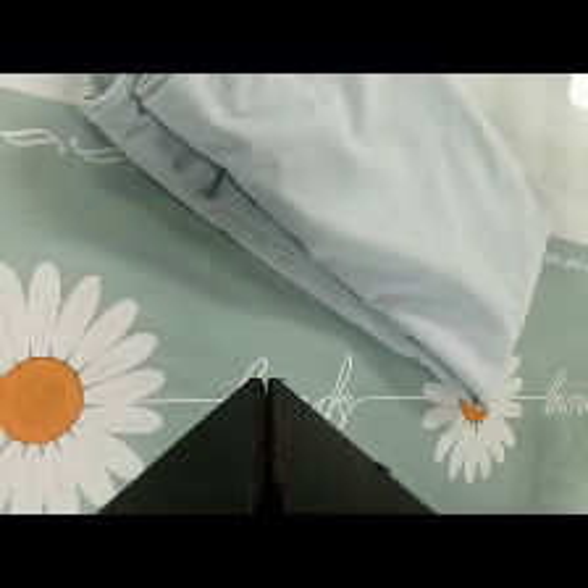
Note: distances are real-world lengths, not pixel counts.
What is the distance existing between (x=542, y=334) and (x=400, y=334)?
168 millimetres

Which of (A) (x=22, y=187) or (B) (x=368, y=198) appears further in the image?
(B) (x=368, y=198)

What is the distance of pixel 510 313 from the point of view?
45.7cm

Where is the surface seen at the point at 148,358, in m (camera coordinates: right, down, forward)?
(-0.061, 0.026, 0.304)

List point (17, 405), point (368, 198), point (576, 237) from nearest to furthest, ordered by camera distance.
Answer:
point (17, 405)
point (368, 198)
point (576, 237)

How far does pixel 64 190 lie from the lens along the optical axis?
28.0cm

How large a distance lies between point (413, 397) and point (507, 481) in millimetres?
130

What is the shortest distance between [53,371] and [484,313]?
30.1cm

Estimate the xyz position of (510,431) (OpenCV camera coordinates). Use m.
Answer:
(0.181, 0.098, 0.482)

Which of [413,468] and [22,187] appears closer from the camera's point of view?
[22,187]

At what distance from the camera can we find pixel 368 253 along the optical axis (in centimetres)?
38.9

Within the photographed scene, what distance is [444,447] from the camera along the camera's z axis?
43.7 centimetres

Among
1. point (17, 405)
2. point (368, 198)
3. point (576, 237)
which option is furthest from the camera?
point (576, 237)

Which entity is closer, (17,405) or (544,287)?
(17,405)

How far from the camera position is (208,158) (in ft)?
1.066

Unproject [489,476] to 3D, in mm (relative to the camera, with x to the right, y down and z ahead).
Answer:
(160, 128, 467)

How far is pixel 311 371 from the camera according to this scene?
0.365 m

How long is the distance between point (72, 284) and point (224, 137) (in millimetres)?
111

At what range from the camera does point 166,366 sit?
1.015ft

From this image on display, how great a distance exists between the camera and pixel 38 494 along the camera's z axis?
0.272m

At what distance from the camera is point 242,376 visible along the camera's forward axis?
1.103ft

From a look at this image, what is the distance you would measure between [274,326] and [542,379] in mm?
273

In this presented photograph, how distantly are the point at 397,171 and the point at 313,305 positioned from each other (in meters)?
0.105
